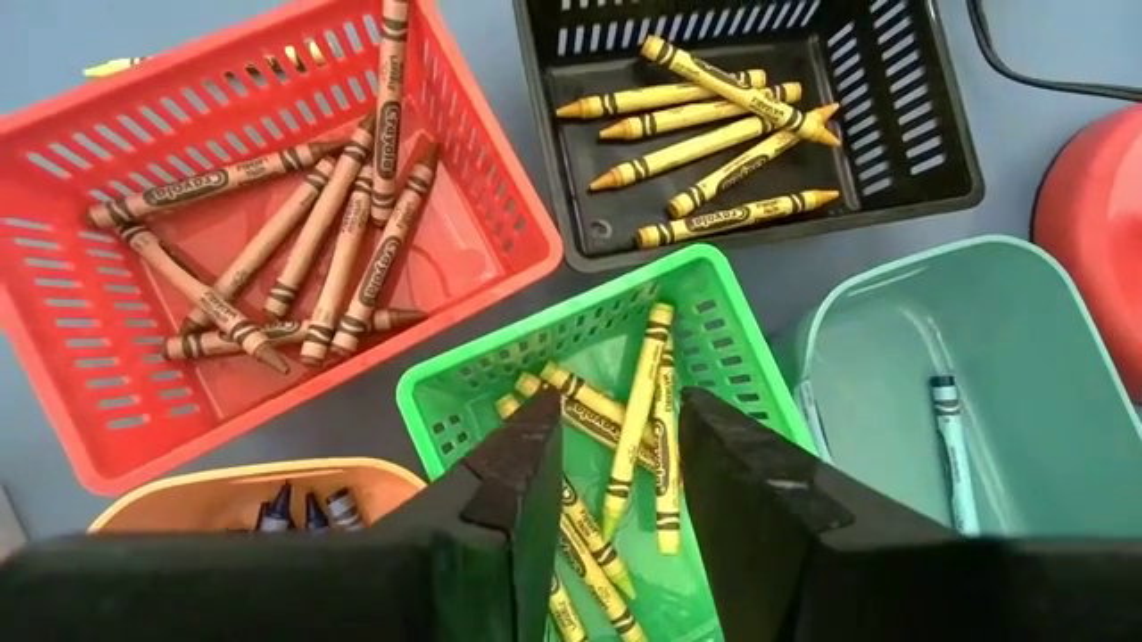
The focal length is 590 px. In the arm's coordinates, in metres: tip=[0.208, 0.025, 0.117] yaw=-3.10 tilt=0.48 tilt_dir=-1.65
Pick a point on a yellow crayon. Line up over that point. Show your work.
Yellow crayon: at (696, 70)
Spot straight below the gripper: (575, 403)
Gap right in the image ≈ 0.049 m
Gap up in the image ≈ 0.136 m
Image right, in the arm's axes = (cos(yaw), sin(yaw)) = (cos(-3.10), sin(-3.10)) = (-0.999, -0.042)
Image up, in the arm's axes = (-sin(yaw), cos(yaw)) = (0.042, -0.999)
Move = gap right × image right + gap up × image up = 0.049 × (-0.999, -0.042) + 0.136 × (0.042, -0.999) = (-0.043, -0.138) m
Target = tip + move = (0.208, 0.025) + (-0.043, -0.138) = (0.165, -0.113) m
Distance to move = √((-0.043)² + (-0.138)²) = 0.145 m
Lined up before moving (within 0.02 m)? 0.145 ≥ 0.02, so no
